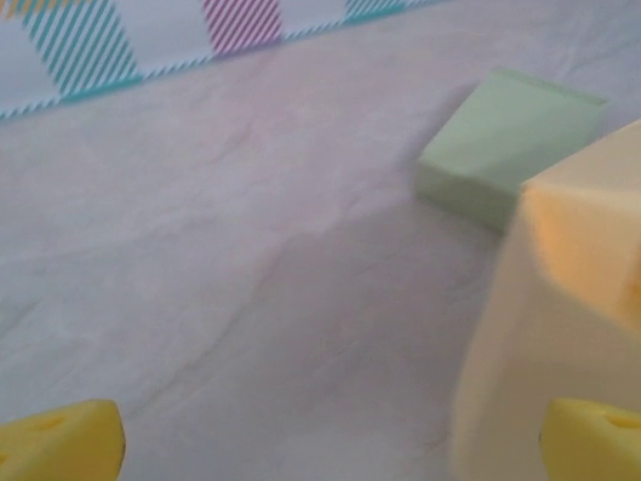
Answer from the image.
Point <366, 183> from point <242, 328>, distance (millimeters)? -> 166 mm.
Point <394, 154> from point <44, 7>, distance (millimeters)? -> 364 mm.
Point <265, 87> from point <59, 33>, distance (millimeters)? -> 211 mm.
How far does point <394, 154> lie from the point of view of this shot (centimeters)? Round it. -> 43 cm.
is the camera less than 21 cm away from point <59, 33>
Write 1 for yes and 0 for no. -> 0
